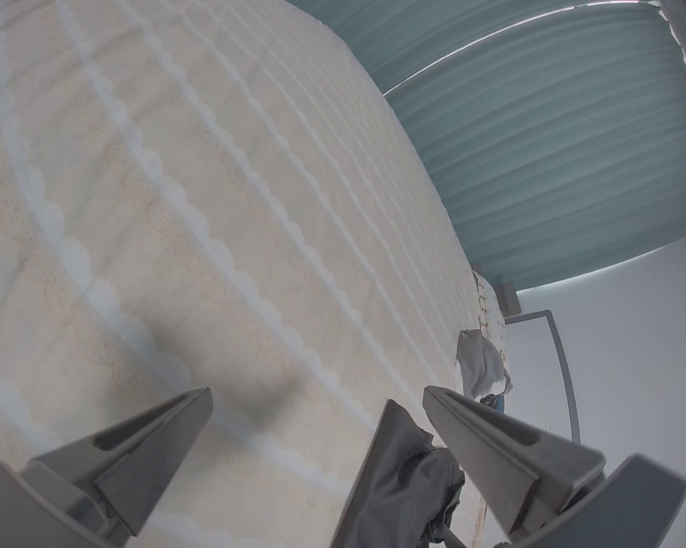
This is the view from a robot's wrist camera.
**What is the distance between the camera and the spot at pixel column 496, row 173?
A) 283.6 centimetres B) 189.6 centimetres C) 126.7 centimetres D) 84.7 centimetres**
C

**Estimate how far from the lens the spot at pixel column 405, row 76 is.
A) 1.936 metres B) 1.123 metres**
B

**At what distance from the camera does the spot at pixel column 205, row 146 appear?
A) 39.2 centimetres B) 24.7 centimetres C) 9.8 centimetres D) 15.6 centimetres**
D

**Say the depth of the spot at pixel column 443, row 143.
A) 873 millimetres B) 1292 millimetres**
B

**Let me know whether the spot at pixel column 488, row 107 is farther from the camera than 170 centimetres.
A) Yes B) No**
B

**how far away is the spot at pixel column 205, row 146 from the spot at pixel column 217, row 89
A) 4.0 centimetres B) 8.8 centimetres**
B

